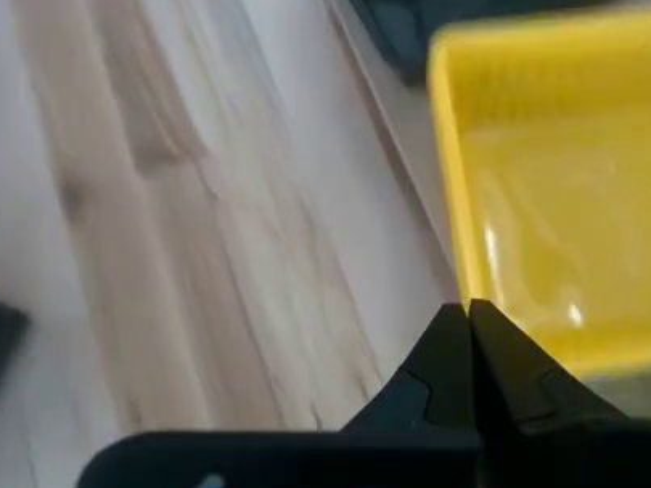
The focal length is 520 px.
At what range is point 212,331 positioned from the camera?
0.929ft

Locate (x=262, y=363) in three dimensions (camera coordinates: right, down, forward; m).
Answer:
(-0.031, 0.062, 0.275)

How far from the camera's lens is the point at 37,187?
31.7 cm

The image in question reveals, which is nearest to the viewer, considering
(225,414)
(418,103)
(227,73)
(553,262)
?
(553,262)

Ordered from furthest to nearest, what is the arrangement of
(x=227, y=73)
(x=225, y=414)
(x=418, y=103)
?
(x=227, y=73) > (x=225, y=414) > (x=418, y=103)

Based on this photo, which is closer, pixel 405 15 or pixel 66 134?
pixel 405 15

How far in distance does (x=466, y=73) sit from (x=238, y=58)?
175 mm

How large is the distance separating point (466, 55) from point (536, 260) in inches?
3.51

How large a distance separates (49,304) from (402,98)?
216 millimetres

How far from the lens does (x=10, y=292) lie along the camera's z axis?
0.307m

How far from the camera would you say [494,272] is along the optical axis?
0.208 meters

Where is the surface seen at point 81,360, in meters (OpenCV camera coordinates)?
(-0.125, 0.061, 0.292)

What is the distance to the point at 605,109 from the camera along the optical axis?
203mm

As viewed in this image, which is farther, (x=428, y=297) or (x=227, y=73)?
(x=227, y=73)

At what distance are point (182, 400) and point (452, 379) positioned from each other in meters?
0.236

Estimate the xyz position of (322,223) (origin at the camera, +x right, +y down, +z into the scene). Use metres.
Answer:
(0.000, -0.011, 0.284)

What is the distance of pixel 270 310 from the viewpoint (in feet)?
0.919

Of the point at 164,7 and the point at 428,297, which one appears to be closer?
the point at 428,297

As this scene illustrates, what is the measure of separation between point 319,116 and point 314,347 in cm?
12.8

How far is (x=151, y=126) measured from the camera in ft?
1.027

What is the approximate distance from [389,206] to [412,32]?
8.9cm

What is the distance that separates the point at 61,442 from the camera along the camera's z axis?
28.5 cm

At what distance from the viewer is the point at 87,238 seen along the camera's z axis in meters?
0.306
